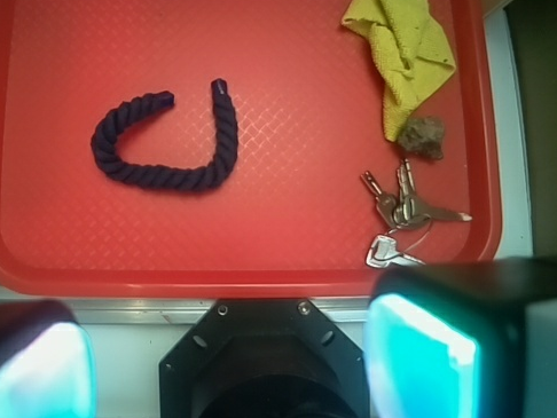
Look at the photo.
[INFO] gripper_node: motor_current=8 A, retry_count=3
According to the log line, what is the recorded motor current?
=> 8 A
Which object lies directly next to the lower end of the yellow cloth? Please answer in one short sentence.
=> A rough, brownish, rock-like lump lies next to the lower end of the yellow cloth.
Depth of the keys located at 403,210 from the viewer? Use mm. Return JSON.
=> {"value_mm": 301}
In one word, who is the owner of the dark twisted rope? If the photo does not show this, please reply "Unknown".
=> Unknown
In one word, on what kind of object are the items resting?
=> Tray
